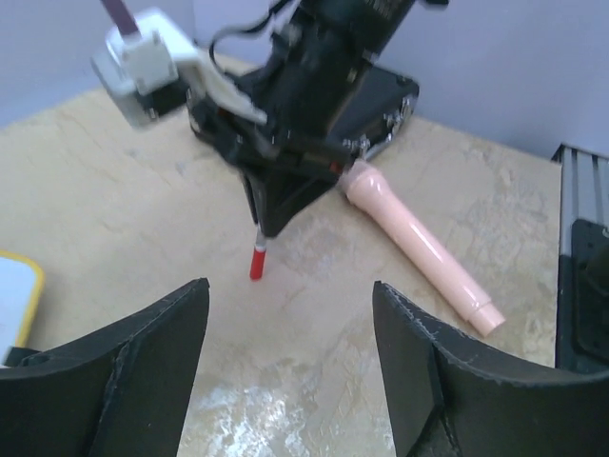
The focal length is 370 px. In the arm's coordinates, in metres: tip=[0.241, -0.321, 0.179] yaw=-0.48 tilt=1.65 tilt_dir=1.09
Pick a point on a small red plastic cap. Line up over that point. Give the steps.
Small red plastic cap: pixel (259, 256)
Where the gripper would land: (286, 435)
Offset right in the image ≈ -0.030 m
Offset up in the image ≈ 0.135 m
Image right, in the arm's axes = (cos(yaw), sin(yaw)) = (cos(-0.48), sin(-0.48)) = (0.887, -0.462)
Image up, in the arm's axes = (-sin(yaw), cos(yaw)) = (0.462, 0.887)
Move = offset right × image right + offset up × image up = -0.030 × (0.887, -0.462) + 0.135 × (0.462, 0.887) = (0.036, 0.134) m
Goal = tip + move = (0.241, -0.321) + (0.036, 0.134) = (0.277, -0.187) m
Distance to move = √(0.036² + 0.134²) = 0.139 m
Lined up already (within 0.02 m)? 0.139 ≥ 0.02, so no
